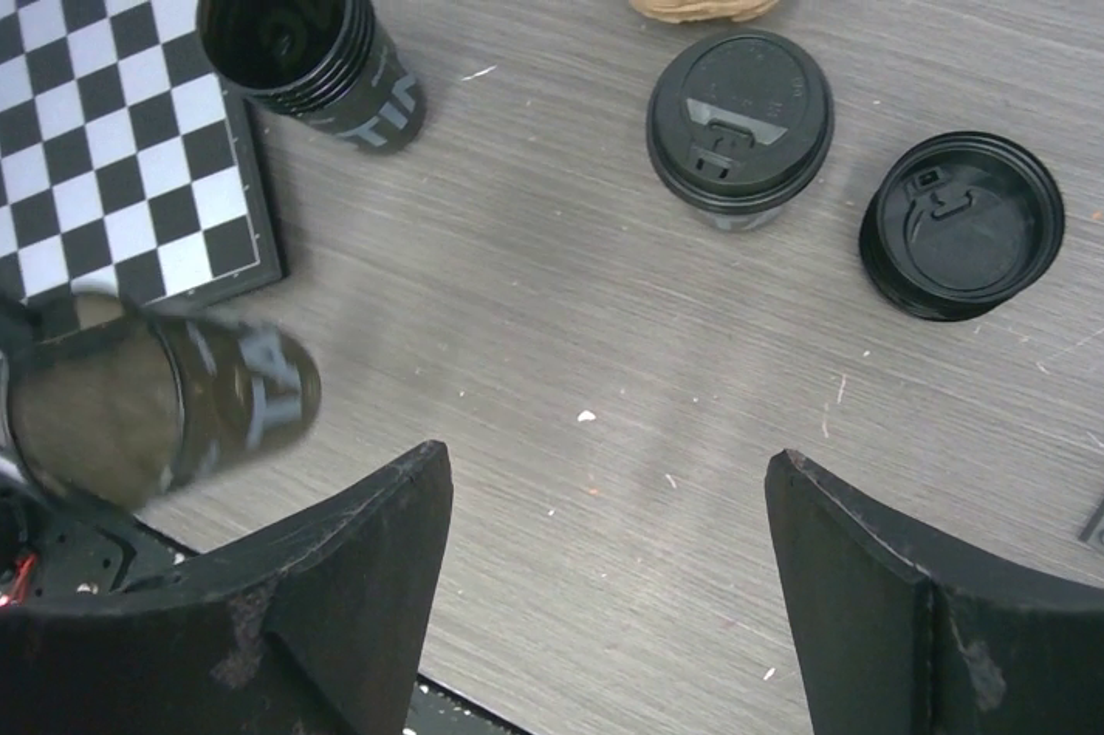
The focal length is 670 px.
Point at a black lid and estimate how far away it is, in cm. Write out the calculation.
Pixel: (740, 109)
Edge pixels: (648, 123), (832, 123)
Apparent span = 832 - 648 = 184 px
Physical span ≈ 8.5 cm
Distance from the camera = focal length · physical span / apparent span = 670 · 8.5 / 184 = 31.0 cm
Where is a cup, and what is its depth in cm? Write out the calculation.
Pixel: (356, 78)
Edge pixels: (220, 76), (415, 76)
Apparent span = 415 - 220 = 195 px
Physical span ≈ 10.8 cm
Distance from the camera = focal length · physical span / apparent span = 670 · 10.8 / 195 = 37.1 cm
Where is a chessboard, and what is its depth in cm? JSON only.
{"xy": [120, 205], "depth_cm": 45.9}
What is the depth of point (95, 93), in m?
0.470
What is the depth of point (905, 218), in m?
0.356
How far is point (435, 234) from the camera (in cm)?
44.2
